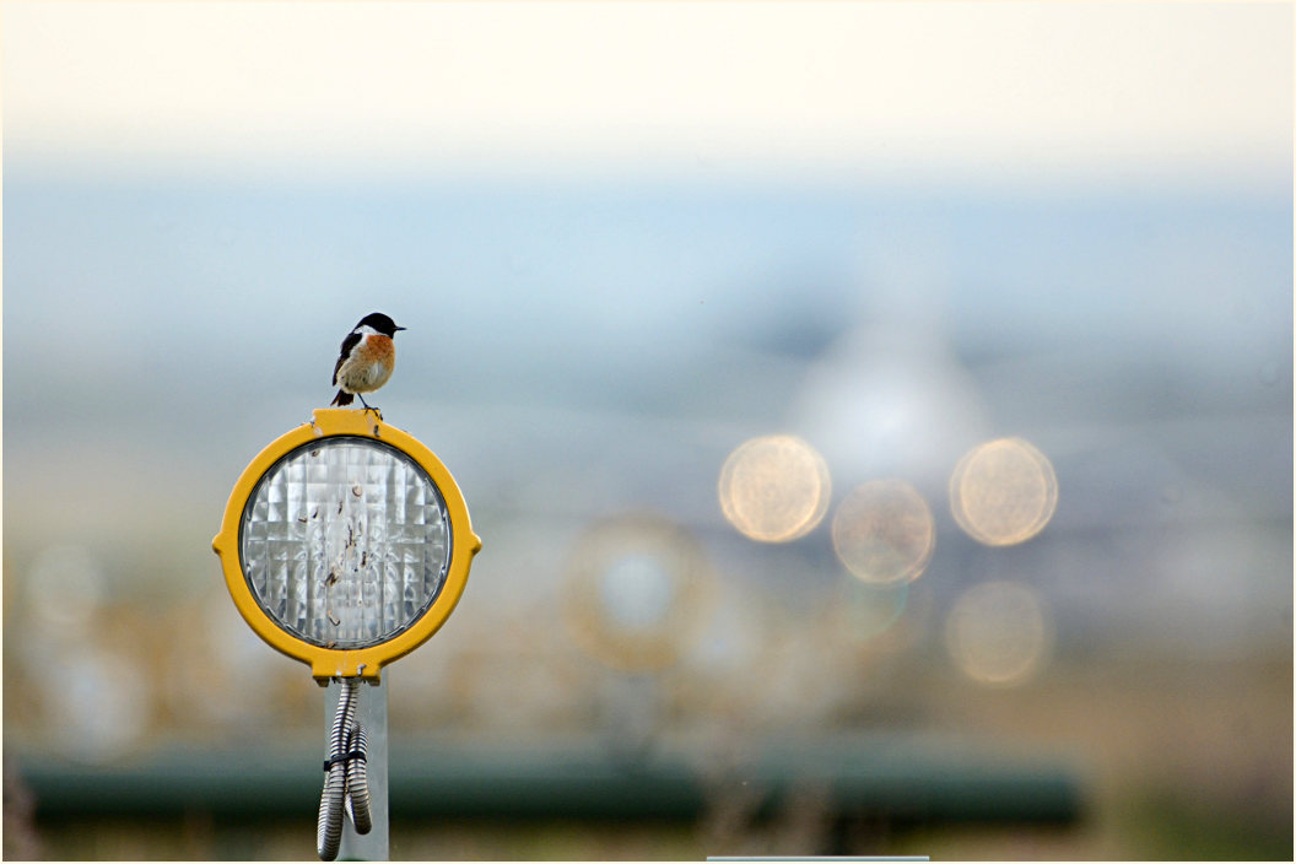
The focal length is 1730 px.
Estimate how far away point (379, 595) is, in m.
1.770
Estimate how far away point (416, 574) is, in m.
1.773
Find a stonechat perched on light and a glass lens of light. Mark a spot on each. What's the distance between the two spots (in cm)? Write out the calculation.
Stonechat perched on light: at (366, 358), depth ≈ 184.4 cm
Glass lens of light: at (345, 541), depth ≈ 177.8 cm
Difference across the image ≈ 19.1 cm
Depth difference = 184.4 − 177.8 = 6.6 cm
Total distance = √(difference across the image² + depth difference²) = √(19.1² + 6.6²) = 20.2 cm
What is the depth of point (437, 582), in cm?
176.8
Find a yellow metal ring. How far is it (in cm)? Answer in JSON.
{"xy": [403, 638], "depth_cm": 174.7}
